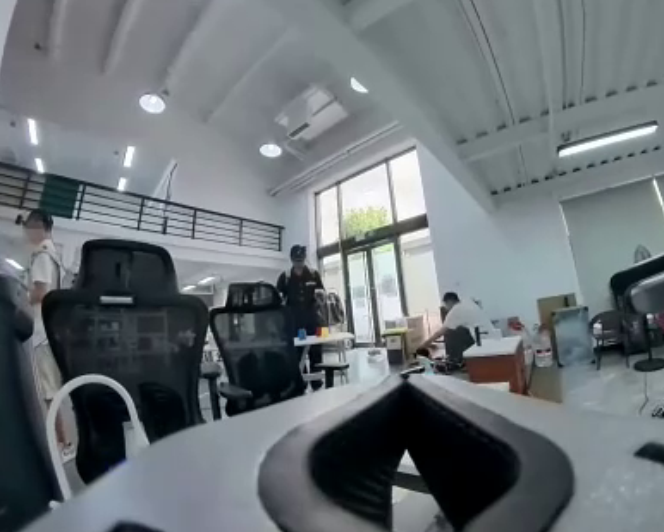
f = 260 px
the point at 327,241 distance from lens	290.5 in
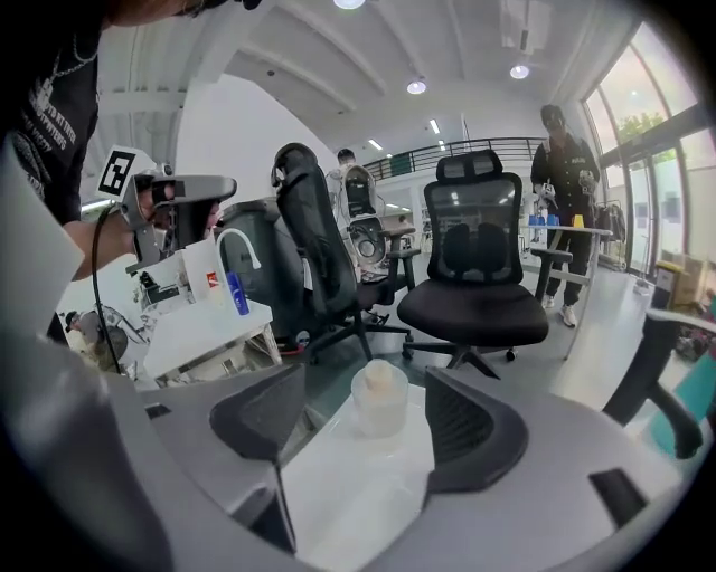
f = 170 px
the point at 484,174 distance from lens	26.2 in
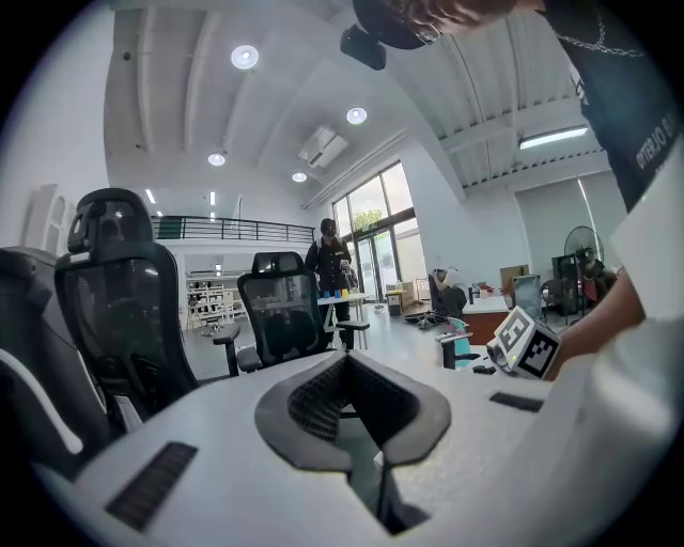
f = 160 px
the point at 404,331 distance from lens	99.5 in
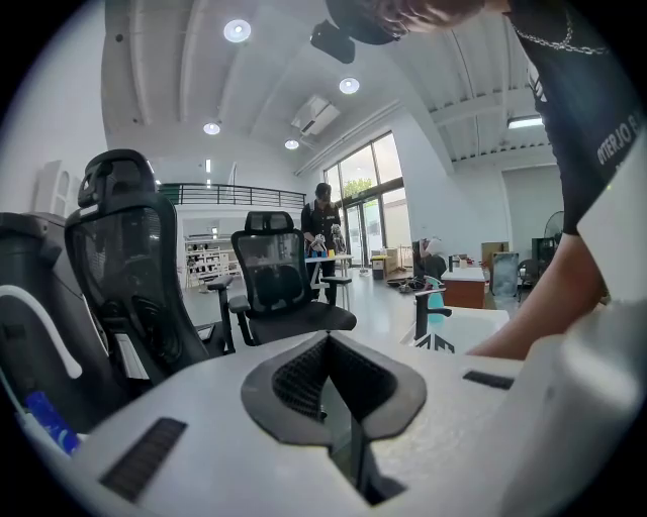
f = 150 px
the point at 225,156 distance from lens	196.4 in
